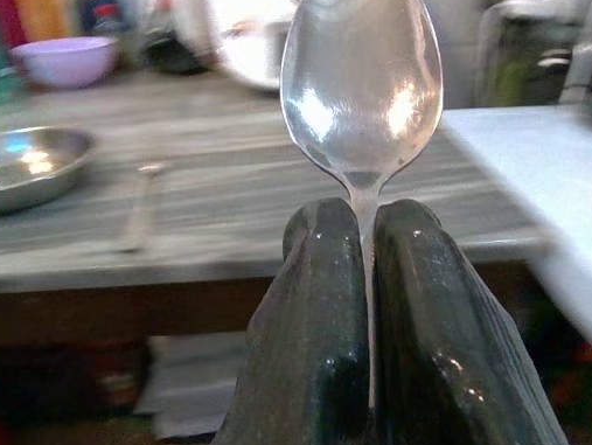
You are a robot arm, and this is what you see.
Operator: Need depth of the spoon @ 362,58 from the camera. In centimetres, please.
Robot: 11.6 cm
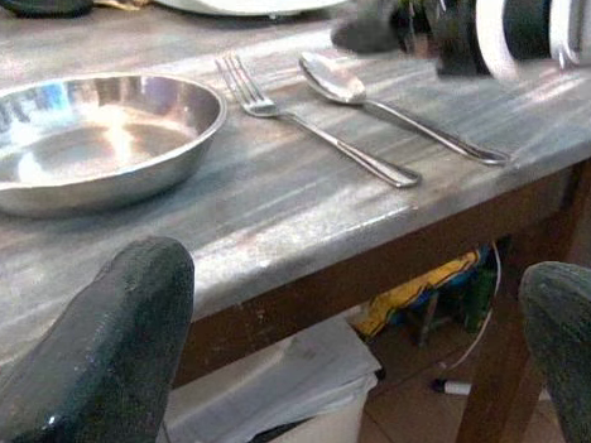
Operator: Need depth of pixel 272,266 from the camera. In centimetres, please.
Robot: 23.4 cm
